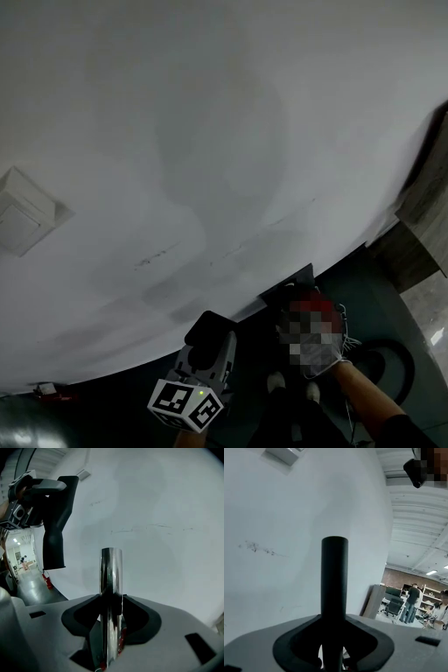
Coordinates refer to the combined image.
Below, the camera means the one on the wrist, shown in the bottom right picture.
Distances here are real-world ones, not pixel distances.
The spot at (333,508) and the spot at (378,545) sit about 79 centimetres from each other.
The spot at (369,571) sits 82 centimetres from the camera.
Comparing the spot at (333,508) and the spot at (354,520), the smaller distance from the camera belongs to the spot at (333,508).
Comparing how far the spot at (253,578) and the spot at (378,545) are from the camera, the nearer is the spot at (253,578).
